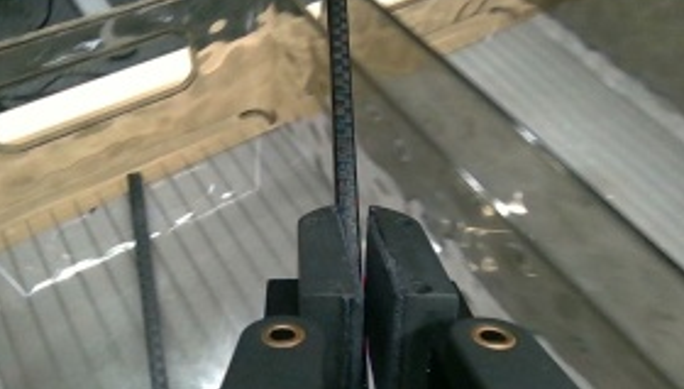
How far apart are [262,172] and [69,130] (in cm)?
8.3

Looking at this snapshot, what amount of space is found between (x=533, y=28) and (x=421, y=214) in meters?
0.200

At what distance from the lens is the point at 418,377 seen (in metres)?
0.079

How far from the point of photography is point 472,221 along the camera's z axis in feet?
0.545

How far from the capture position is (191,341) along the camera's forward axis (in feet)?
0.641

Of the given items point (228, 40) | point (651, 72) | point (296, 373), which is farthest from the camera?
point (651, 72)

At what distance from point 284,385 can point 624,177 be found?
25.7 centimetres

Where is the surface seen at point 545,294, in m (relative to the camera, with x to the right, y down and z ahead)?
(0.058, 0.029, 0.153)

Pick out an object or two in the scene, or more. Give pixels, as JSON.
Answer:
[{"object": "thin black rod", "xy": [338, 81]}]

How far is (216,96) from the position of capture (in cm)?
24.0

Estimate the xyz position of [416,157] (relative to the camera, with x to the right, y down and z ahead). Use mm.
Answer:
(24, -12, 176)

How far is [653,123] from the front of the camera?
0.295 metres

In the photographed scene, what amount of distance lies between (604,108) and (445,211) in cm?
17.1

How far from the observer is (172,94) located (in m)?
0.226

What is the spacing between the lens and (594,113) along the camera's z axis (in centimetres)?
29.5

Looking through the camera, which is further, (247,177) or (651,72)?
(651,72)

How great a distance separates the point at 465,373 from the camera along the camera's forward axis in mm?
67

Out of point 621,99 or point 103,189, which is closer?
point 103,189
